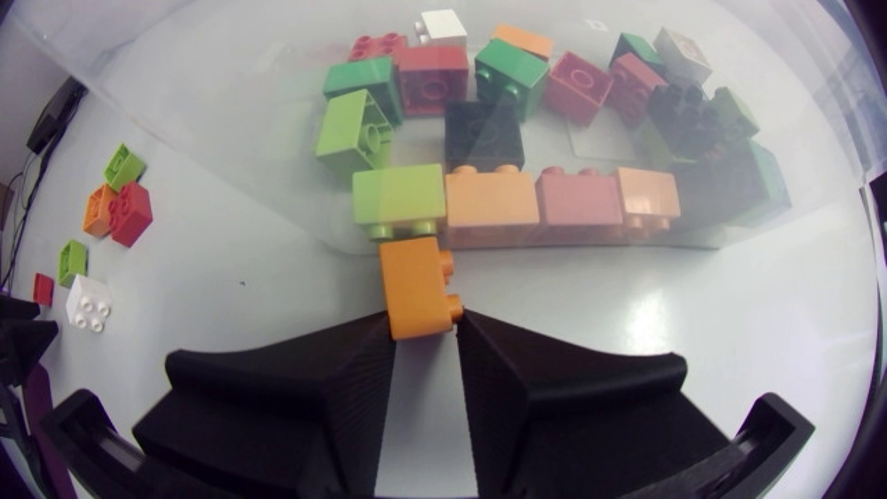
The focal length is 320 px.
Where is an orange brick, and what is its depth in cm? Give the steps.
Location: (420, 283)
Endpoints: (412, 238), (428, 334)
Span in pixels = √((428 - 412)² + (334 - 238)²) = 97 px
True span ≈ 3.1 cm
Distance = focal length · true span / span in pixels = 320 · 3.1 / 97 = 10.2 cm
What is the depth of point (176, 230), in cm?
14.5
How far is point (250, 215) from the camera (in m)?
0.146
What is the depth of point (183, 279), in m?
0.134
